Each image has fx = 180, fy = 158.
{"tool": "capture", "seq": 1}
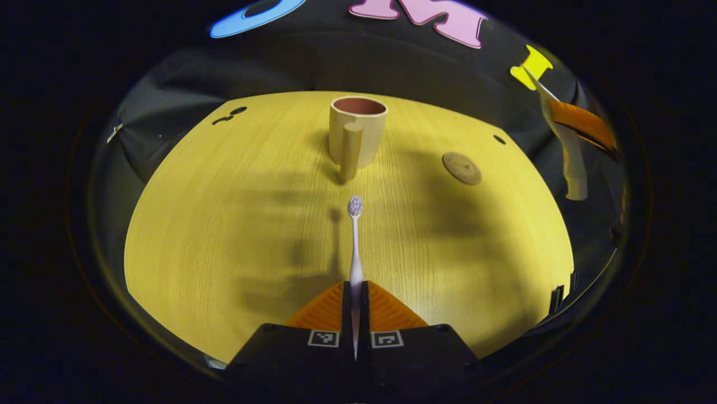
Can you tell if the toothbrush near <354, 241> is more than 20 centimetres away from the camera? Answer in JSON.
{"estimate": false}
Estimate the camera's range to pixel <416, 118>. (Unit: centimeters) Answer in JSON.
{"estimate_cm": 40.5}
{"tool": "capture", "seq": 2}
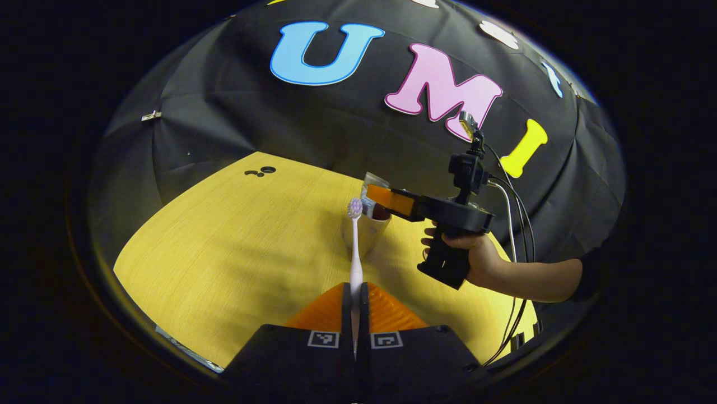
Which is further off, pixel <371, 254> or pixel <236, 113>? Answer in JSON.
{"estimate": "pixel <236, 113>"}
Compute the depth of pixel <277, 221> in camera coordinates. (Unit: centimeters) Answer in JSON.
{"estimate_cm": 37.2}
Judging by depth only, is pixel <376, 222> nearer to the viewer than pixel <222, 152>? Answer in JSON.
{"estimate": true}
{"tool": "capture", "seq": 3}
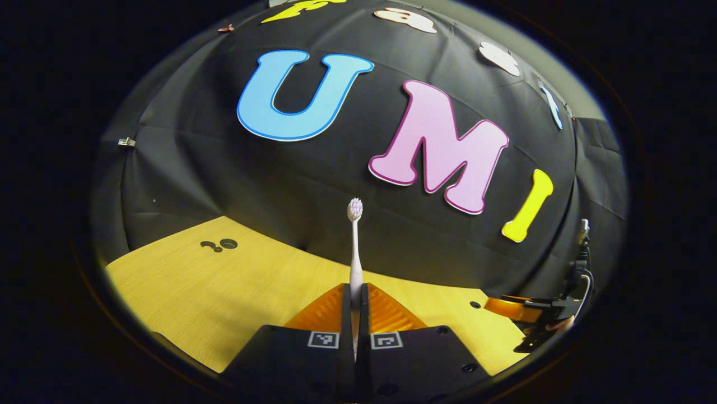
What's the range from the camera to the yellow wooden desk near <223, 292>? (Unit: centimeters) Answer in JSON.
{"estimate_cm": 24.4}
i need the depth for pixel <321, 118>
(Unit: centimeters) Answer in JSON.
{"estimate_cm": 35.1}
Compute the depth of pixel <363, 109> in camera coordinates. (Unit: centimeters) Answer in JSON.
{"estimate_cm": 34.9}
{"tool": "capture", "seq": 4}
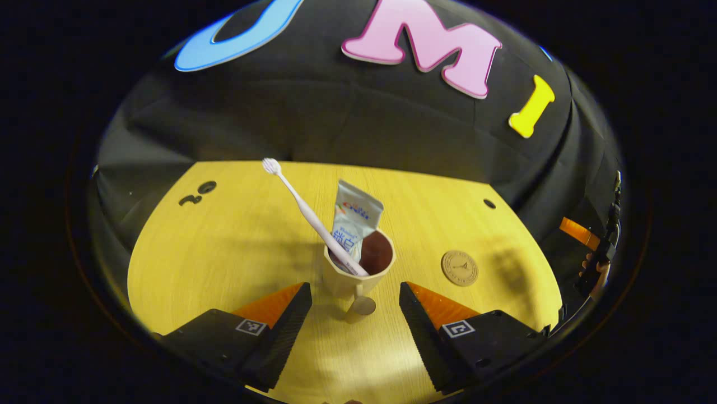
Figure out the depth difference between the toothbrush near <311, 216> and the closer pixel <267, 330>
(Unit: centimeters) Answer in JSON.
{"estimate_cm": 10.8}
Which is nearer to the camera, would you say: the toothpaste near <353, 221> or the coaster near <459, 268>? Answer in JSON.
{"estimate": "toothpaste"}
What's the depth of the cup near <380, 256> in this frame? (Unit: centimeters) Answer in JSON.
{"estimate_cm": 20.0}
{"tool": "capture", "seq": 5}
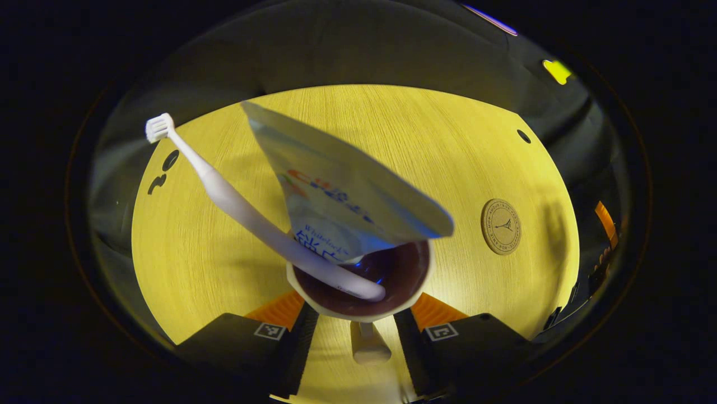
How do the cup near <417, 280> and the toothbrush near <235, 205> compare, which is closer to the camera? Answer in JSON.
{"estimate": "toothbrush"}
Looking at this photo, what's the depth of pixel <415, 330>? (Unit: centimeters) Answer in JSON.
{"estimate_cm": 6.8}
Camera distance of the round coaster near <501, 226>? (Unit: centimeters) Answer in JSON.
{"estimate_cm": 19.7}
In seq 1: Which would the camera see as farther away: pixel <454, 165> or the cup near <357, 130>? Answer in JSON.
{"estimate": "pixel <454, 165>"}
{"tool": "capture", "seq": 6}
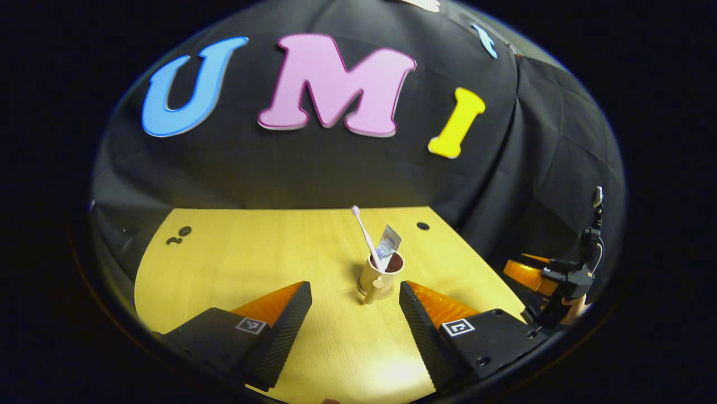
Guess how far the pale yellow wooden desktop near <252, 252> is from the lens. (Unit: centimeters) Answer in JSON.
{"estimate_cm": 40.6}
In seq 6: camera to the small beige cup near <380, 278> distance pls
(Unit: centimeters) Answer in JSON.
{"estimate_cm": 32.0}
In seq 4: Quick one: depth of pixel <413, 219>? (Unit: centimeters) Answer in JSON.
{"estimate_cm": 37.9}
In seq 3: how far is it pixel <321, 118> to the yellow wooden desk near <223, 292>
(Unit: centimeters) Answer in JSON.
{"estimate_cm": 46.8}
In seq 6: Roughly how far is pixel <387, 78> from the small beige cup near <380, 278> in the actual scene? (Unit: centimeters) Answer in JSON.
{"estimate_cm": 50.9}
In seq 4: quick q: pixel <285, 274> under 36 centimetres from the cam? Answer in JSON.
{"estimate": true}
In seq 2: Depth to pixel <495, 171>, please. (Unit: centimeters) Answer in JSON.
{"estimate_cm": 54.5}
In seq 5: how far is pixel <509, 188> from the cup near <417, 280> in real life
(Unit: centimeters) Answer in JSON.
{"estimate_cm": 28.2}
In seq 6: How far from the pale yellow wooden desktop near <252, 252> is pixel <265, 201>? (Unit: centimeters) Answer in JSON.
{"estimate_cm": 19.8}
